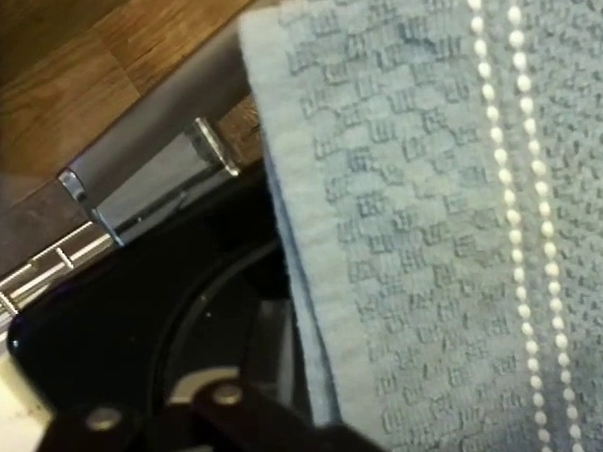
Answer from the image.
From where the camera sits, does the spot at pixel (268, 247) lie nearer than the spot at pixel (9, 4)?
Yes.
depth check: the spot at pixel (370, 84) beyond the spot at pixel (54, 360)?
No.
how far away is the spot at pixel (187, 212) from the camera in this shot
Use mm.
About 199 millimeters.
Tell me the distance from the viewpoint to the spot at pixel (158, 230). Use mm.
Its depth is about 201 millimeters.
How far away does the spot at pixel (443, 237) sit from the point where this was shot? Use mm.
179 millimeters, roughly.
How far would I have to move to get from the spot at pixel (158, 230) to the spot at pixel (187, 212) in a straight line? Use mm.
Around 10 millimeters.
